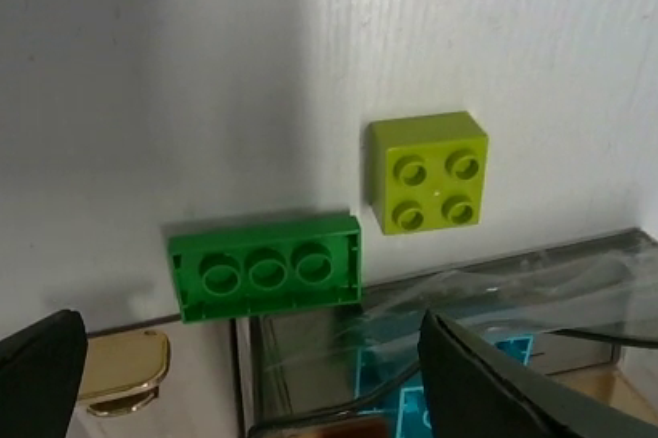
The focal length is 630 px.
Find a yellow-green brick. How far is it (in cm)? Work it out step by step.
Pixel: (427, 172)
Edges: (420, 115), (434, 230)
Span in the image = √((434 − 420)² + (230 − 115)²) = 116 px
Real span ≈ 3.6 cm
Distance from the camera = focal length × real span / span in the image = 630 × 3.6 / 116 = 19.6 cm
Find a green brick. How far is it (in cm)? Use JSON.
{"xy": [265, 267], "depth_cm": 21.7}
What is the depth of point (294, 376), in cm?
20.2
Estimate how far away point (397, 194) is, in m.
0.19
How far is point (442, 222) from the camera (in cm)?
20.0
